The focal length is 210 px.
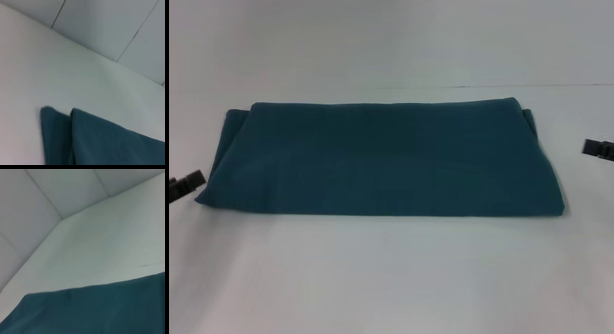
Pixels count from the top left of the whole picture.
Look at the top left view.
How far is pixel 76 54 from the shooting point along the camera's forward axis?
33.27 inches

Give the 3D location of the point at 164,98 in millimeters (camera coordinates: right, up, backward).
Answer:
(417, -81, -1064)

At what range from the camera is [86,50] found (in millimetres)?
997

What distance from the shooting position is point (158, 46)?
1162 mm

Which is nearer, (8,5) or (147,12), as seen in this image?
(8,5)

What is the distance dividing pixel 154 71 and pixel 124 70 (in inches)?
10.34

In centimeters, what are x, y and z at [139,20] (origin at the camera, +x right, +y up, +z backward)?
(28.5, 30.8, -105.1)

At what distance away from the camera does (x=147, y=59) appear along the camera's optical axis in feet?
3.896

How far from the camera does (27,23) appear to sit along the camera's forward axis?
0.836m

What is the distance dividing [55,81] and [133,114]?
26.7 centimetres

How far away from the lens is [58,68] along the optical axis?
2.019 feet

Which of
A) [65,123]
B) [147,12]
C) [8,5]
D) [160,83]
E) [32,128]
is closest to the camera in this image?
[32,128]

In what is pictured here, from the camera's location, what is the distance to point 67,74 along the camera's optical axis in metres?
0.622

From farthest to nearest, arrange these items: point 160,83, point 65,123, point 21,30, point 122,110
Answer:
point 160,83, point 21,30, point 122,110, point 65,123

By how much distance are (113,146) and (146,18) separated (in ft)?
2.679

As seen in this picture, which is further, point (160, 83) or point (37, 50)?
point (160, 83)

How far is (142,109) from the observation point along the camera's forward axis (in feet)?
2.385

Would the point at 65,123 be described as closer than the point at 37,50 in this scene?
Yes

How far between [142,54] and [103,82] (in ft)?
1.694

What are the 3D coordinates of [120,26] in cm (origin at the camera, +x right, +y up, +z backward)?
(18.8, 27.7, -104.2)

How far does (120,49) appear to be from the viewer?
1107 mm

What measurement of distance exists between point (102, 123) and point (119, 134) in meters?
0.047

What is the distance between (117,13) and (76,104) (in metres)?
0.664
